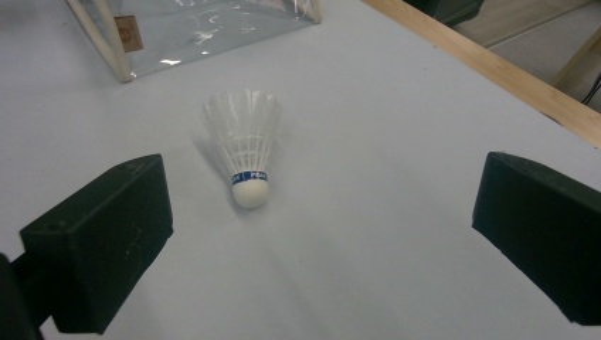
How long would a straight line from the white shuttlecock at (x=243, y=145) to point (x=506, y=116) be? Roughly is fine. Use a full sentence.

The estimated distance from point (x=506, y=116) to the white shuttlecock at (x=243, y=145) is 11 inches.

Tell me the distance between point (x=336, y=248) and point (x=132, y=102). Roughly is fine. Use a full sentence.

The segment joining point (x=336, y=248) and point (x=132, y=102) has a length of 9 inches.

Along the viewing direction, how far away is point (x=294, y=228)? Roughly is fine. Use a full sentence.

Measured from the camera, point (x=294, y=228) is 9 inches away.

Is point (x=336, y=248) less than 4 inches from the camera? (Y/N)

N

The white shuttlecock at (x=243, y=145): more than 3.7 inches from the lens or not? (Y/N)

Y

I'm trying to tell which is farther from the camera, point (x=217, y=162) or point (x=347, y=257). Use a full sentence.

Between point (x=217, y=162) and point (x=347, y=257), the more distant from the lens is point (x=217, y=162).

